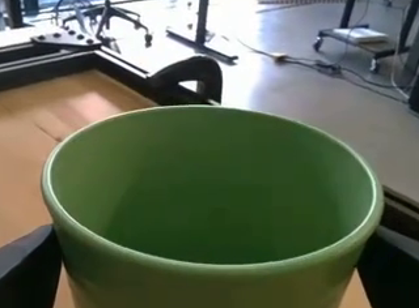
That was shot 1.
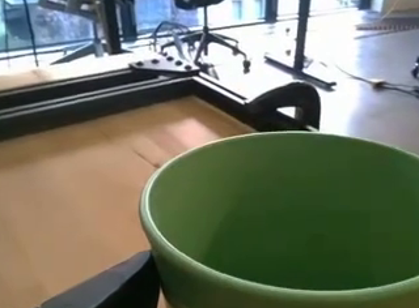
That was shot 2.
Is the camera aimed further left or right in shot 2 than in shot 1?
Left

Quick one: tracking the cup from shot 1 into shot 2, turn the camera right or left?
Right

